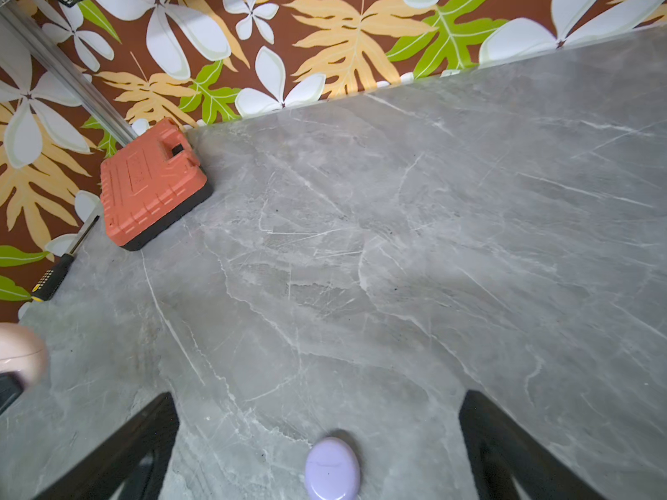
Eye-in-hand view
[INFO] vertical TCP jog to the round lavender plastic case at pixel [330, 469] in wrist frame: Down by 17.9 centimetres
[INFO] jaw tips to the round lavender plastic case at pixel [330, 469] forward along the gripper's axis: 7.5 centimetres
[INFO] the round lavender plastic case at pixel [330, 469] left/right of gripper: Right
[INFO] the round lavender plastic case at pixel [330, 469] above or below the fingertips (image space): Below
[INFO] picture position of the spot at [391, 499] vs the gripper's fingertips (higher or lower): Lower
